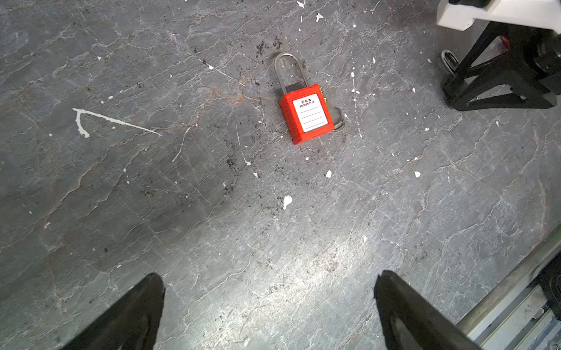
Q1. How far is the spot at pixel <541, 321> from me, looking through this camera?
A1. 307 mm.

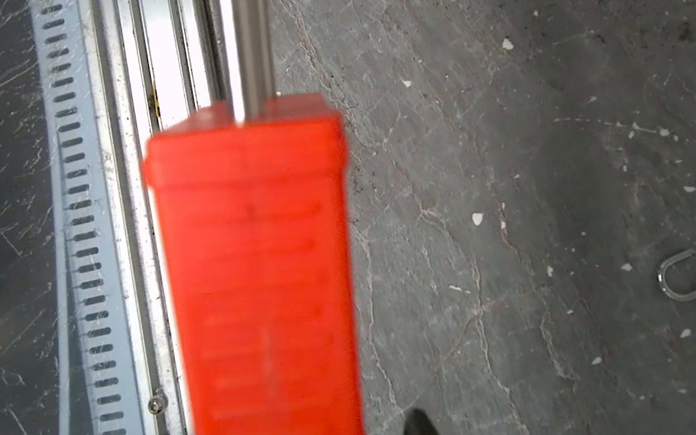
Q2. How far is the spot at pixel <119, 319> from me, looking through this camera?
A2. 324 mm.

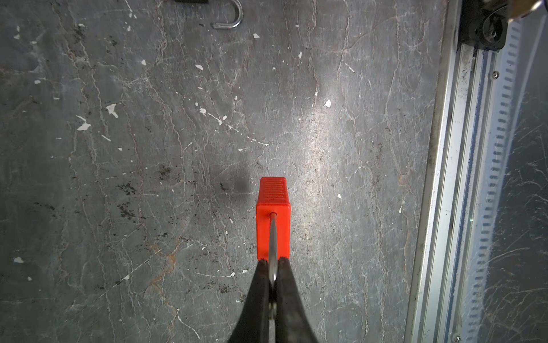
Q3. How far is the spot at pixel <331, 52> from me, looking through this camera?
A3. 207 mm.

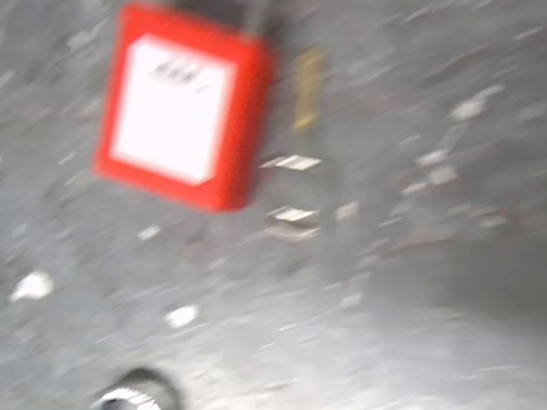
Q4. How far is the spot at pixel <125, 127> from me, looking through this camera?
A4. 166 mm.

